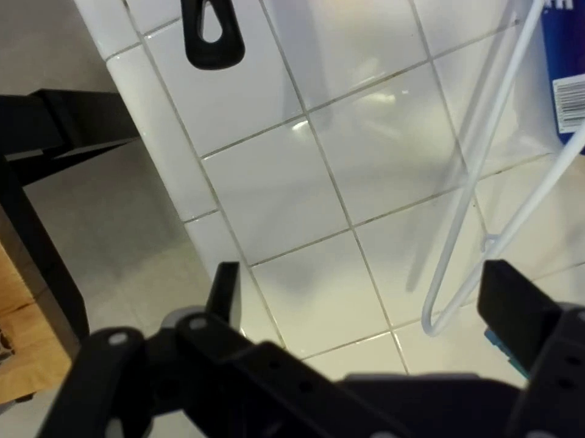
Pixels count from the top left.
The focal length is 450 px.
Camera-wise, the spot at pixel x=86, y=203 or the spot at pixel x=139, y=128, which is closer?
the spot at pixel x=139, y=128
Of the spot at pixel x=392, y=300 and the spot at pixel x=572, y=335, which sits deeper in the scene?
the spot at pixel x=392, y=300
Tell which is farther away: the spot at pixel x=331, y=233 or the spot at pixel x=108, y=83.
the spot at pixel x=108, y=83
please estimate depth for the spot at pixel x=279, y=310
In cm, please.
around 43.8 cm
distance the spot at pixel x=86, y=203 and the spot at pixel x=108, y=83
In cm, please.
around 35.7 cm
